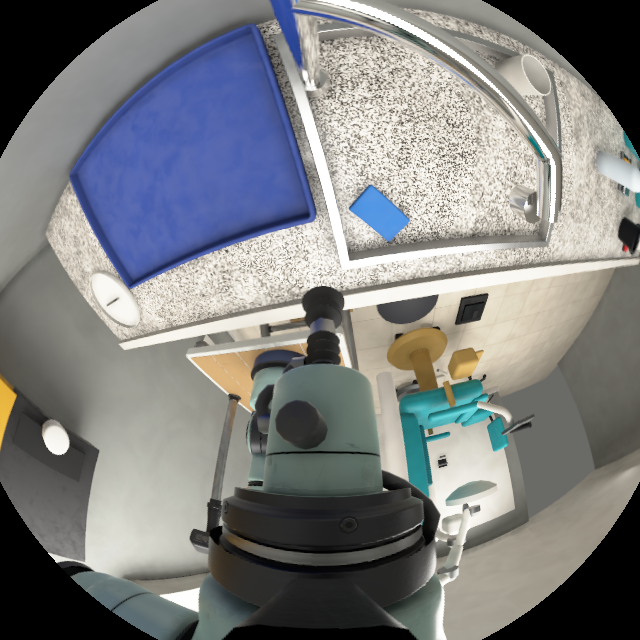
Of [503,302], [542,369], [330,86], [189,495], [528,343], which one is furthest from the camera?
[542,369]

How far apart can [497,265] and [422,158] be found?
0.322 m

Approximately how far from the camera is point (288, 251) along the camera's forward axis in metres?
0.401

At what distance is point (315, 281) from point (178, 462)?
133.5cm

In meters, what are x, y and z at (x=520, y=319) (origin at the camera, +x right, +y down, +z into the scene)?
(2.330, -0.006, 1.745)

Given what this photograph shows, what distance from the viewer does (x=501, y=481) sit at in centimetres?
180.1

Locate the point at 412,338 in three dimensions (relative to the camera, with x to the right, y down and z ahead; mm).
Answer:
(802, 160, 1753)

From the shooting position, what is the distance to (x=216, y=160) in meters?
0.262

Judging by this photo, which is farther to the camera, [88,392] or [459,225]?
[88,392]

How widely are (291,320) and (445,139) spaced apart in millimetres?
1479

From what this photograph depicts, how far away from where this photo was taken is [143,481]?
0.614 meters

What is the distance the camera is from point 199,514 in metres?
0.842

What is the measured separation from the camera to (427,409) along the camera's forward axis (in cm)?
126.6

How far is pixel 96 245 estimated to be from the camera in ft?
1.118

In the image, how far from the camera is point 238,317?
501mm

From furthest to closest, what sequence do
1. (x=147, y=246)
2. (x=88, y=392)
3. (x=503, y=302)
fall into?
(x=503, y=302) → (x=88, y=392) → (x=147, y=246)

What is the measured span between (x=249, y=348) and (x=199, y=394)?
1.103 metres

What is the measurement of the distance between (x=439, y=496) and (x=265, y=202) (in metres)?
3.791

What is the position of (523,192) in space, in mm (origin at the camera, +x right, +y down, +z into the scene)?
(197, -124, 115)

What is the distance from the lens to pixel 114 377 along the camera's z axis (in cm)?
67.7

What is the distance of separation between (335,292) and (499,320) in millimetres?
2533

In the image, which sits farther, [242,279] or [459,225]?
[242,279]

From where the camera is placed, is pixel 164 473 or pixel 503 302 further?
pixel 503 302
